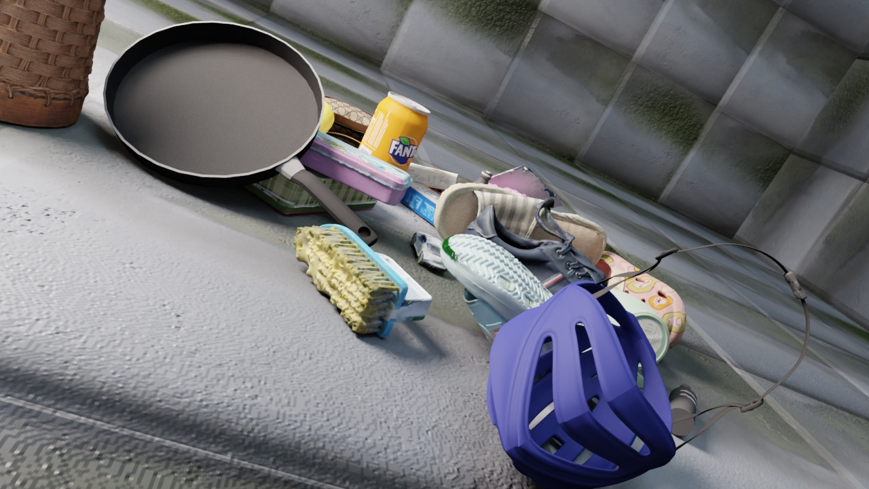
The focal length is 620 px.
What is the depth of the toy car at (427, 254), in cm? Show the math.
Edge pixels: (413, 233), (445, 270)
Physical size across the view ≈ 6.1 cm
Size in pixels = √((445 − 413)² + (270 − 233)²) = 49 px
Distance from the camera = focal length × physical size / size in pixels = 620 × 6.1 / 49 = 77.2 cm
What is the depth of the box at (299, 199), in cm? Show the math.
Edge pixels: (246, 186), (376, 201)
Physical size across the view ≈ 16.5 cm
Size in pixels = √((376 − 246)² + (201 − 186)²) = 131 px
Distance from the camera = focal length × physical size / size in pixels = 620 × 16.5 / 131 = 78.1 cm
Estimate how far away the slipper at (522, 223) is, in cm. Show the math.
Edge pixels: (436, 206), (606, 236)
Physical size across the view ≈ 24.4 cm
Size in pixels = √((606 − 436)² + (236 − 206)²) = 173 px
Distance from the camera = focal length × physical size / size in pixels = 620 × 24.4 / 173 = 87.4 cm
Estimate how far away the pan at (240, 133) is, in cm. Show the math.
Edge pixels: (119, 140), (369, 226)
Physical size across the view ≈ 28.4 cm
Size in pixels = √((369 − 119)² + (226 − 140)²) = 264 px
Distance from the camera = focal length × physical size / size in pixels = 620 × 28.4 / 264 = 66.7 cm
